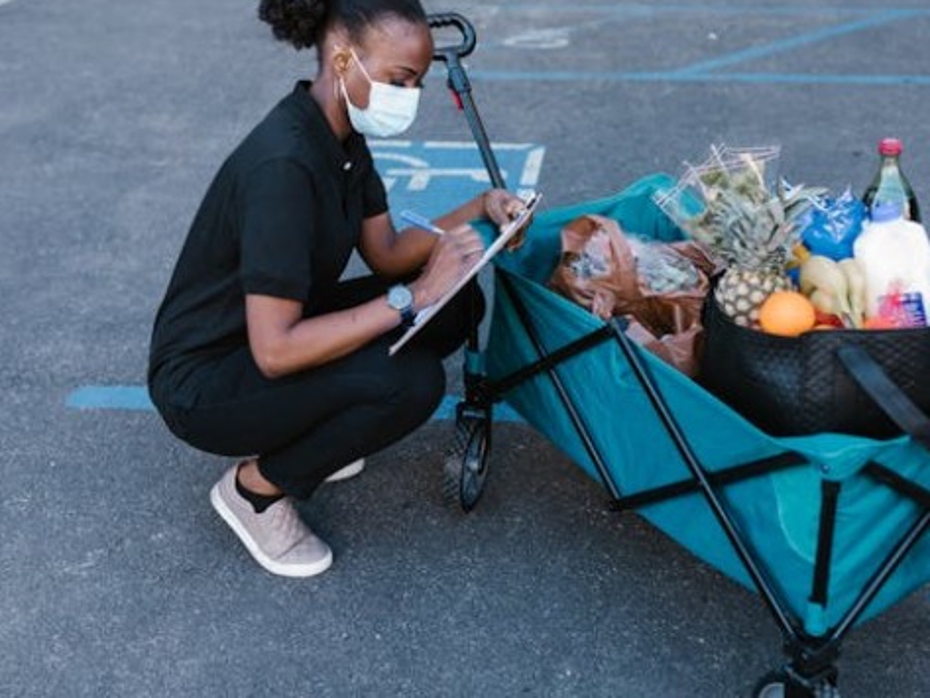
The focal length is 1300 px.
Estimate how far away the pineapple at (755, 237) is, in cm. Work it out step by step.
Opposite edges: (754, 149), (754, 327)
Physical size ≈ 37.3 cm
Size in pixels = 327 - 149 = 178 px
Distance from the camera = focal length * physical size / size in pixels = 1300 * 37.3 / 178 = 272.4 cm
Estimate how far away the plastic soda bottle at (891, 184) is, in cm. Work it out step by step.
Opposite edges: (902, 141), (902, 213)
Physical size ≈ 17.3 cm
Size in pixels = 213 - 141 = 72 px
Distance from the camera = focal length * physical size / size in pixels = 1300 * 17.3 / 72 = 312.4 cm
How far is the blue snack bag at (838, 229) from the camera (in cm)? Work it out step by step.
Opposite edges: (845, 189), (845, 259)
Physical size ≈ 15.7 cm
Size in pixels = 259 - 189 = 70 px
Distance from the camera = focal length * physical size / size in pixels = 1300 * 15.7 / 70 = 291.6 cm
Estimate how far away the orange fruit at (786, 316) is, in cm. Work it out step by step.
Opposite edges: (757, 314), (816, 314)
Physical size ≈ 11.8 cm
Size in pixels = 816 - 757 = 59 px
Distance from the camera = focal length * physical size / size in pixels = 1300 * 11.8 / 59 = 260.0 cm
